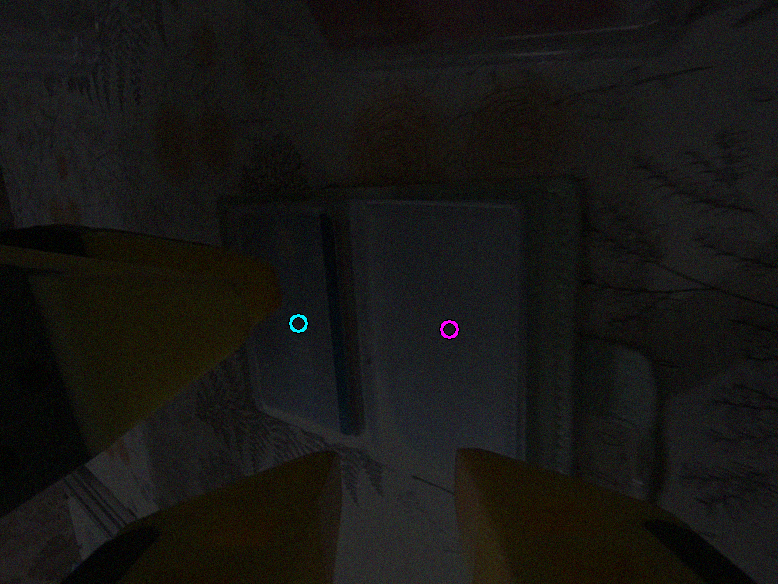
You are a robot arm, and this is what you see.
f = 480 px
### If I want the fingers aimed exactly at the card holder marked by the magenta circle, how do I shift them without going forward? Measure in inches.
Right 0.6 inches; up 0.0 inches.

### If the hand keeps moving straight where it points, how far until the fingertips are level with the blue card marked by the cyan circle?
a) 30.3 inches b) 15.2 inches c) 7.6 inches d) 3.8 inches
d

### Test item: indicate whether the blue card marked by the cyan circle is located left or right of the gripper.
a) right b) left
b

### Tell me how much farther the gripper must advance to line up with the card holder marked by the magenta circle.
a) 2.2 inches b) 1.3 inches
a

